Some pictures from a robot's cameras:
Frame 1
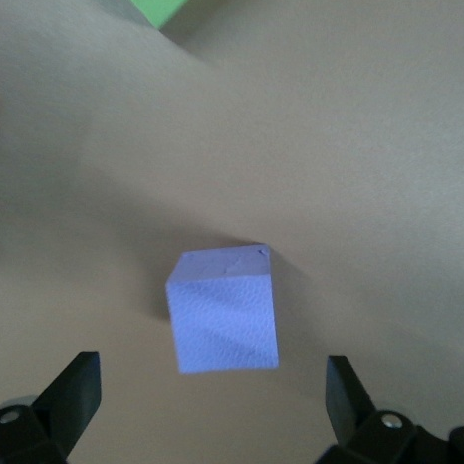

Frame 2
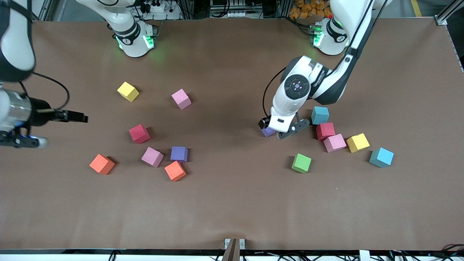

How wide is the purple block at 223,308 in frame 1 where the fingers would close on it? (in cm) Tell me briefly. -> Somewhere near 5.7 centimeters.
